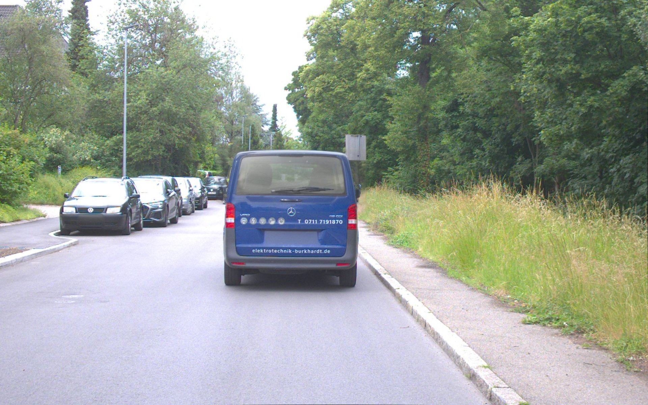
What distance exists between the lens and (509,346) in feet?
33.6

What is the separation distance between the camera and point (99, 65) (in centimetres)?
7334

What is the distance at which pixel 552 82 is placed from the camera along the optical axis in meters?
32.9

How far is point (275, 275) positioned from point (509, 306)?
10.7 feet

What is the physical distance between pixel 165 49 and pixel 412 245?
50.3 m

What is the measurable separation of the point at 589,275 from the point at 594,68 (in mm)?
19357

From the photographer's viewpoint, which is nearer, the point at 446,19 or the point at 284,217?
the point at 284,217

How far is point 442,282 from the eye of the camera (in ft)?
55.5

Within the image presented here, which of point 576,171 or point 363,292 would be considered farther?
point 576,171

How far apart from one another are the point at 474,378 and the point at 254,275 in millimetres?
7380

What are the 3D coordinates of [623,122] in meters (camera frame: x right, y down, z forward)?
(7.83, -1.96, 29.97)

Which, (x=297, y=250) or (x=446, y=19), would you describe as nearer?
(x=297, y=250)

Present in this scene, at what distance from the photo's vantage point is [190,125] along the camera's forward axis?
70437mm

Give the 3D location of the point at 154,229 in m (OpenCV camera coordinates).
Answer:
(-4.70, 0.87, 32.48)

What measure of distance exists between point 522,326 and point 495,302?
2.51 meters

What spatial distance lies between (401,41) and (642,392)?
39059 millimetres

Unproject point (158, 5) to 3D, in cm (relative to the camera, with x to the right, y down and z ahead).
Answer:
(-1014, -1196, 7199)

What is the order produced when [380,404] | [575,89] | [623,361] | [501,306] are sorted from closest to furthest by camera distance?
[380,404] < [623,361] < [501,306] < [575,89]

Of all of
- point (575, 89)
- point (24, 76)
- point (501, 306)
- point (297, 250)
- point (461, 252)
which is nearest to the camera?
point (501, 306)

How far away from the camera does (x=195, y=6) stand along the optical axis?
72740mm

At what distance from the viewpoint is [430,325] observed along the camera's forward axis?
39.3ft

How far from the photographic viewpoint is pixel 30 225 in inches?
1182

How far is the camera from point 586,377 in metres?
8.67
